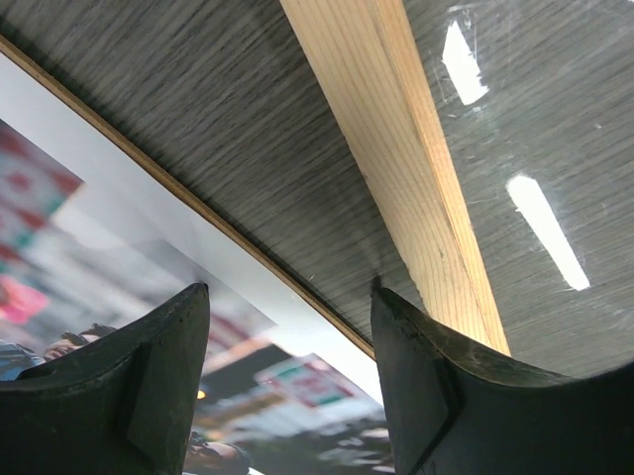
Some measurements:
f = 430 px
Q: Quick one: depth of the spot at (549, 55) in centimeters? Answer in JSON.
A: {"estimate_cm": 10.1}
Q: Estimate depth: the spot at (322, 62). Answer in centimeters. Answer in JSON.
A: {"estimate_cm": 9.4}
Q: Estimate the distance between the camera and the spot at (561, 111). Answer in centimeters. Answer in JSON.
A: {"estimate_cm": 11.0}
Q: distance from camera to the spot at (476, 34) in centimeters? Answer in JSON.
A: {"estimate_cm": 9.8}
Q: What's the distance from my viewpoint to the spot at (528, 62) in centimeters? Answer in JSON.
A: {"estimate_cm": 10.2}
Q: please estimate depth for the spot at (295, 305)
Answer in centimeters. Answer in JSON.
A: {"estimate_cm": 15.5}
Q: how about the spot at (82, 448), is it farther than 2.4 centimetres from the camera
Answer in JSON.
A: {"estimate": true}
